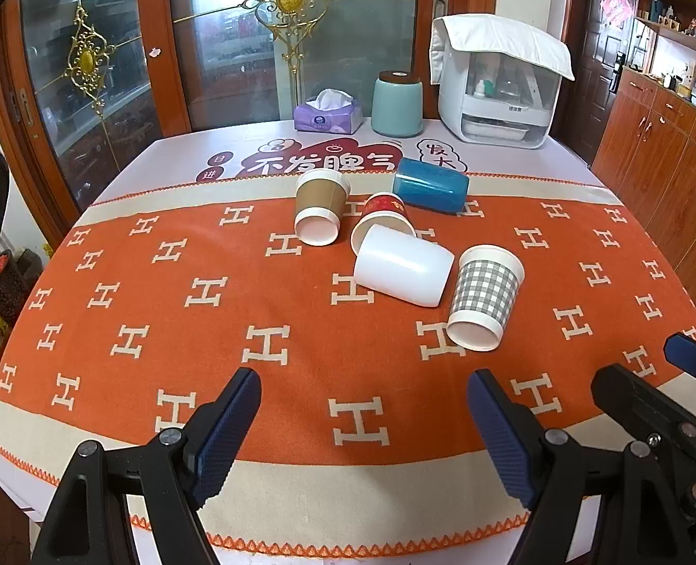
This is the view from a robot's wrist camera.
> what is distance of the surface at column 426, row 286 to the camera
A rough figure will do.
31 cm
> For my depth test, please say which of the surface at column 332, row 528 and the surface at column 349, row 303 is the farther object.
the surface at column 349, row 303
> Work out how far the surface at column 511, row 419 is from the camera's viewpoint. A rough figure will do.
8 cm
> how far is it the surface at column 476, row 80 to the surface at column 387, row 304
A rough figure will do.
53 cm
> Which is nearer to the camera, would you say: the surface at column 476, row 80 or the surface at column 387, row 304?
the surface at column 387, row 304
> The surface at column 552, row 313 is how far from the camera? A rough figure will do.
32 cm
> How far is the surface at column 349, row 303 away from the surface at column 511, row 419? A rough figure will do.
27 cm
